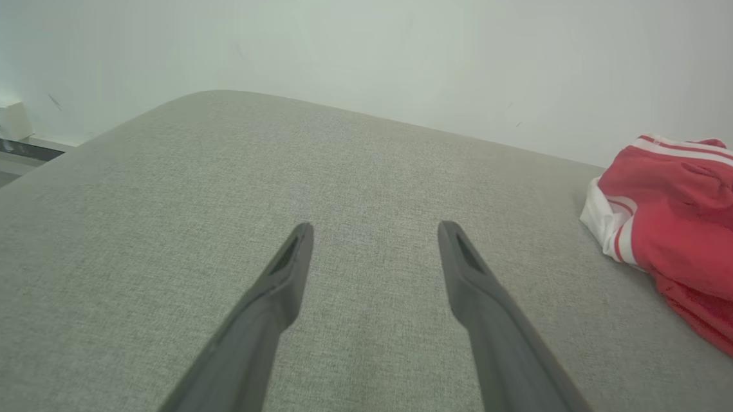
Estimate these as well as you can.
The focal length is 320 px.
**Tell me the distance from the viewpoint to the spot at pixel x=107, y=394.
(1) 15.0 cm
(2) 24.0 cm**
(1)

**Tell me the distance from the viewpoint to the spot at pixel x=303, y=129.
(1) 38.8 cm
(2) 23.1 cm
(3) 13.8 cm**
(1)

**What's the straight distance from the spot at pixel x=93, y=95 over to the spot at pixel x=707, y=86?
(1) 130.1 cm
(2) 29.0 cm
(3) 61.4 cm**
(1)

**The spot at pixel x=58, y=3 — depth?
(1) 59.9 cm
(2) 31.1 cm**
(1)

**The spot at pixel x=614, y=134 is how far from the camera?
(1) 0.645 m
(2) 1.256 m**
(1)

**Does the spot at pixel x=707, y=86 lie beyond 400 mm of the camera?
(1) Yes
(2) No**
(1)

